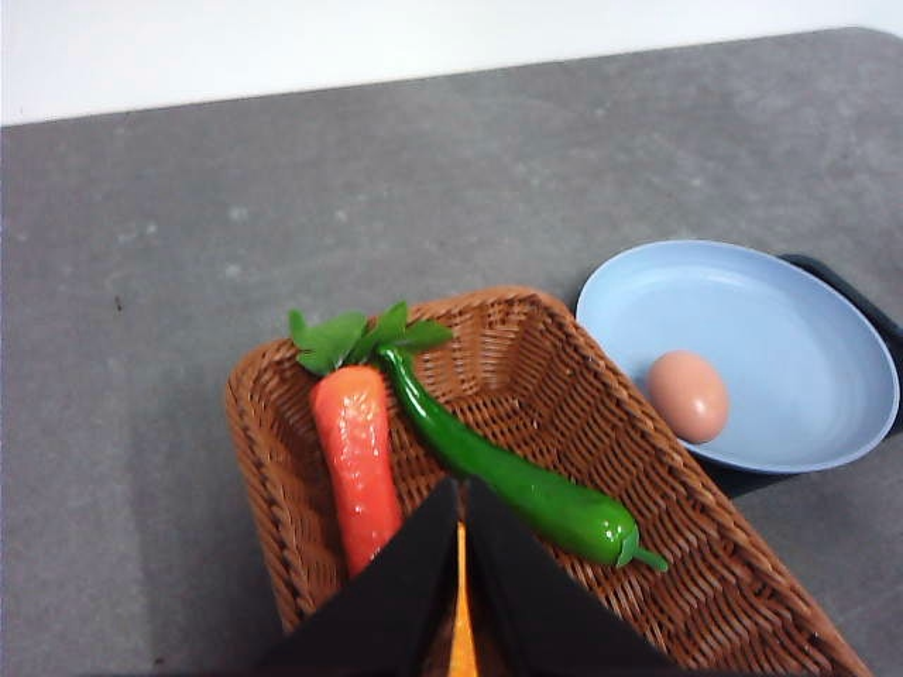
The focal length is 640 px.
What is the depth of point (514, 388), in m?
0.401
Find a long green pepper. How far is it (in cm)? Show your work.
Pixel: (579, 518)
Edge pixels: (393, 386), (638, 559)
Apparent size = sqrt((638 - 393)^2 + (559 - 386)^2) = 300 px
True size: about 15.1 cm
Distance = focal length * true size / apparent size = 640 * 15.1 / 300 = 32.2 cm
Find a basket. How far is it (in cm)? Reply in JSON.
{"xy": [518, 373], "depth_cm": 39.9}
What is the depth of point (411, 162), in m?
0.608
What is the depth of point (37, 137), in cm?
58.5
